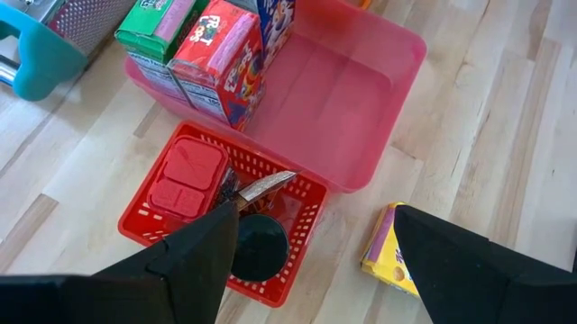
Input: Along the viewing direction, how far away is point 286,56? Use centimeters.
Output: 36.0 centimeters
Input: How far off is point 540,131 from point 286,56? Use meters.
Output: 0.326 meters
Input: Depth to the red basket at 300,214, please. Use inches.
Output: 11.9 inches
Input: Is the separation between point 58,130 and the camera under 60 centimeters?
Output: yes
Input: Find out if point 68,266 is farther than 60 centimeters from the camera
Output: no
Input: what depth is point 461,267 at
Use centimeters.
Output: 7.2 centimeters
